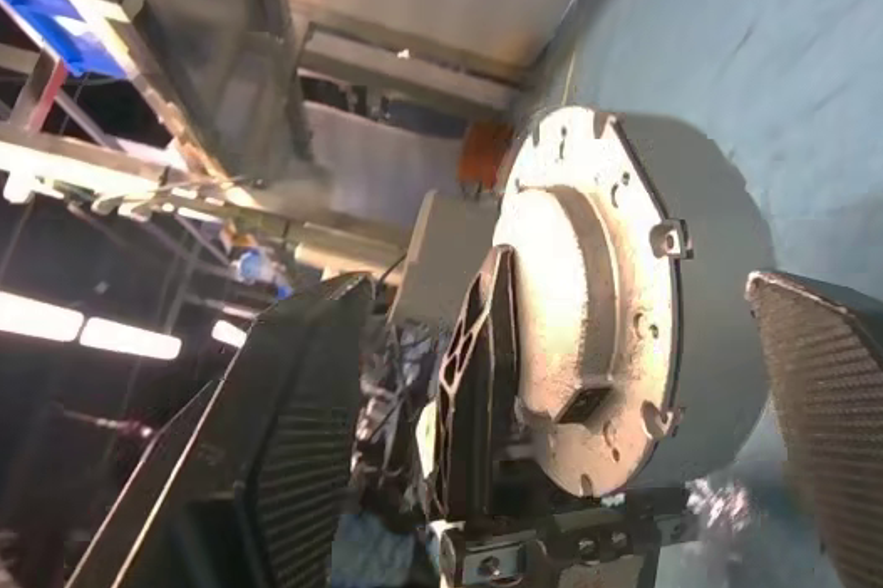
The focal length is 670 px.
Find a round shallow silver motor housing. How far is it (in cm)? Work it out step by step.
Pixel: (635, 228)
Opposite edges: (615, 116), (667, 482)
Size in pixels = sqrt((667 - 615)**2 + (482 - 116)**2) = 370 px
True size ~ 7.0 cm
Depth = focal length * true size / size in pixels = 670 * 7.0 / 370 = 12.7 cm
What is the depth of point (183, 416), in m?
0.07
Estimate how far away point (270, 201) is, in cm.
96.6
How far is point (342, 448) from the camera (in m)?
0.09
